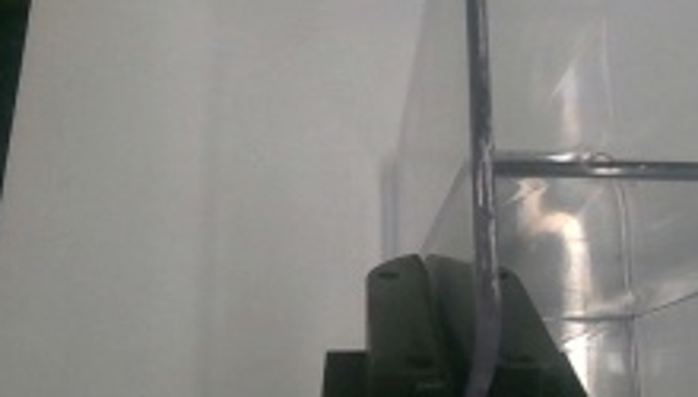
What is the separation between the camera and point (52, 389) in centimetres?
16.1

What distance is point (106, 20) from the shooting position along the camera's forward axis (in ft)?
0.63

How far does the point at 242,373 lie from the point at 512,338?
9.7 centimetres

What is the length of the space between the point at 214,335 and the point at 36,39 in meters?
0.09

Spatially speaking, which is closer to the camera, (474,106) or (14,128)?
(474,106)

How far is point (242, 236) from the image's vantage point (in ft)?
0.57

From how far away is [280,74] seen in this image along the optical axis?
186mm

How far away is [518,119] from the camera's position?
181mm

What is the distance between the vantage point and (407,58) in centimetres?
18.7

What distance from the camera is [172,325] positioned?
0.17 m

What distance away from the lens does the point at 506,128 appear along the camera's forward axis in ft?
0.59

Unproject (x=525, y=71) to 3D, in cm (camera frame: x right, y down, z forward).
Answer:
(4.7, -3.3, 18.5)

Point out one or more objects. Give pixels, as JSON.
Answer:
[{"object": "thin transparent wall", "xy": [480, 208]}]

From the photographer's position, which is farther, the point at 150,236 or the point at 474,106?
the point at 150,236

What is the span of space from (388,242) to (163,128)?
0.07m

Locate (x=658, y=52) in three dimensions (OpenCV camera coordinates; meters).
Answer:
(0.083, -0.039, 0.187)

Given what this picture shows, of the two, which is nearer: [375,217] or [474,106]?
[474,106]

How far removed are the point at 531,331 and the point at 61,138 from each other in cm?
14.2
